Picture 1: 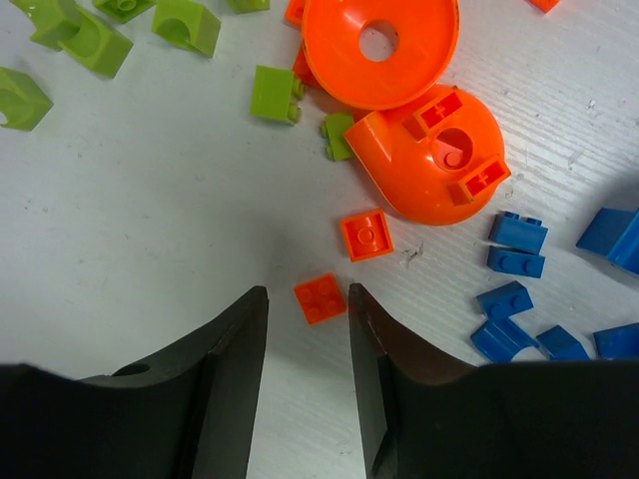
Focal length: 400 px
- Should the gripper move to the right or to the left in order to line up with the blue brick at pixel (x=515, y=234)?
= right
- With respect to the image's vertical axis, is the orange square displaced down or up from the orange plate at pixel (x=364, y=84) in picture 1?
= down
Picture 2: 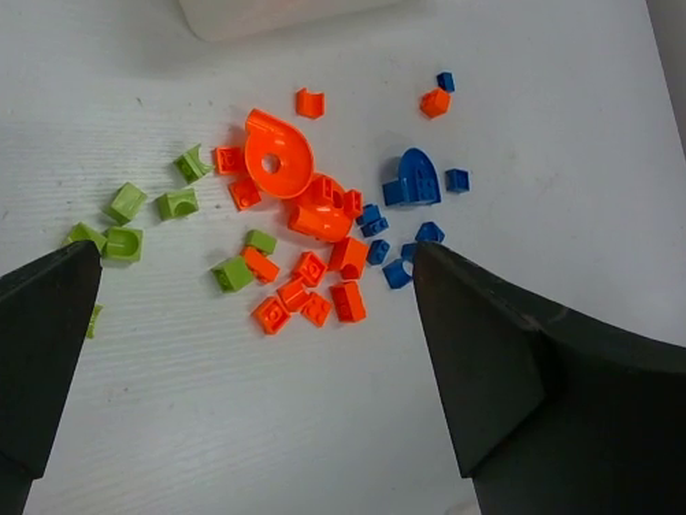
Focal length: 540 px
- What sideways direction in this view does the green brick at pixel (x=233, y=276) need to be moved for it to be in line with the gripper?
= right
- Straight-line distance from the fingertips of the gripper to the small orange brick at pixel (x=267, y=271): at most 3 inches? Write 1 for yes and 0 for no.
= 0
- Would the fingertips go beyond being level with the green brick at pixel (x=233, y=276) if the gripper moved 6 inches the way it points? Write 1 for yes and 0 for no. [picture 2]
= 1
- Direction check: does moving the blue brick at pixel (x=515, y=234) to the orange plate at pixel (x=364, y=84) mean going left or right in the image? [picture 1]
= left
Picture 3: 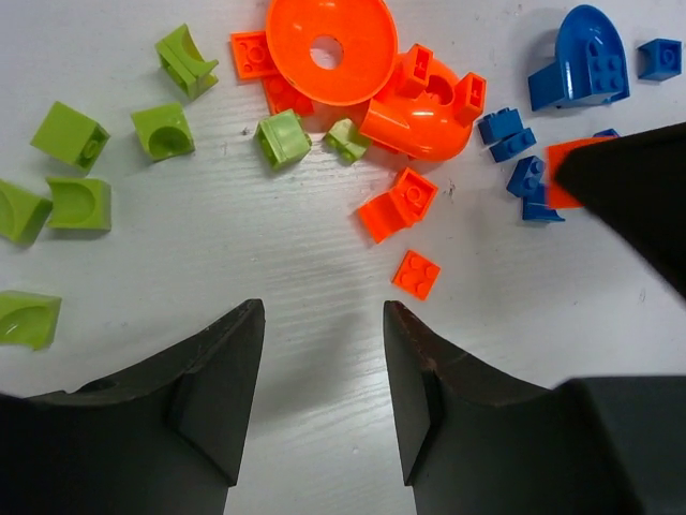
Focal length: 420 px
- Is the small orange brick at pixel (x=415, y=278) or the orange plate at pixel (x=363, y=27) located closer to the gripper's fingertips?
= small orange brick
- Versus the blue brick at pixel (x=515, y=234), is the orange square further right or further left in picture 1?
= left
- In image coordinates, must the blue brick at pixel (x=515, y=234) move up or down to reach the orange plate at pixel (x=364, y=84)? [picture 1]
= up
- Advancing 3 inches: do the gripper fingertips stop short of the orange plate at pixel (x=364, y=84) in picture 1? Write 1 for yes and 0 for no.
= 0
